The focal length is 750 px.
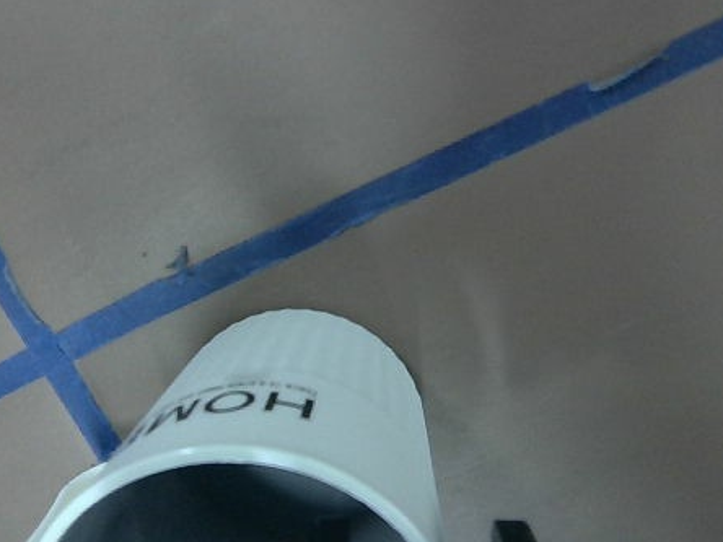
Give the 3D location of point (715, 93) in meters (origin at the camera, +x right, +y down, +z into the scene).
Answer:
(0.094, -0.047, 0.202)

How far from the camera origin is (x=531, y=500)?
0.232 m

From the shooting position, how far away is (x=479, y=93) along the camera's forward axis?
0.669 ft

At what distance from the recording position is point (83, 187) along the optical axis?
8.42 inches

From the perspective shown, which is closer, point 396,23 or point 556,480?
point 396,23

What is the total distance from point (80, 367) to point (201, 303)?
43 mm

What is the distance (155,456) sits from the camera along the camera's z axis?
129mm

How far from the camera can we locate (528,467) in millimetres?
229

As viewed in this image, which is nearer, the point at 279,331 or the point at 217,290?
the point at 279,331

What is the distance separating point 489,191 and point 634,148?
0.132ft

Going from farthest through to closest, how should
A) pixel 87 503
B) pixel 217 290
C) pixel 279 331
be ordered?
1. pixel 217 290
2. pixel 279 331
3. pixel 87 503

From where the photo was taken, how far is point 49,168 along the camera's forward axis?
0.213 meters

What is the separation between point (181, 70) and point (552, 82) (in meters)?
0.099

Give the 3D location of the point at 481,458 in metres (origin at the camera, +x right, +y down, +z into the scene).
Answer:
(0.037, 0.057, 0.229)

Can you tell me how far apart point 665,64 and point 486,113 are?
4.8 centimetres

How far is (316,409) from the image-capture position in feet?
0.491

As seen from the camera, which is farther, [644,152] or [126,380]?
[126,380]

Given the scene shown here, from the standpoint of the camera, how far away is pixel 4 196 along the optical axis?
0.706ft

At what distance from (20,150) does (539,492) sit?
0.599ft

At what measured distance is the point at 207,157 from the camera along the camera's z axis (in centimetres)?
21.1

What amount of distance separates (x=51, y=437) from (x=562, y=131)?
0.177 m

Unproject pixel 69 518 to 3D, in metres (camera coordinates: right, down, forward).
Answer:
(-0.051, 0.043, 0.131)

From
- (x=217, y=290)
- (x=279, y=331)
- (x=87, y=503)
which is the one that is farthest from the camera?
(x=217, y=290)
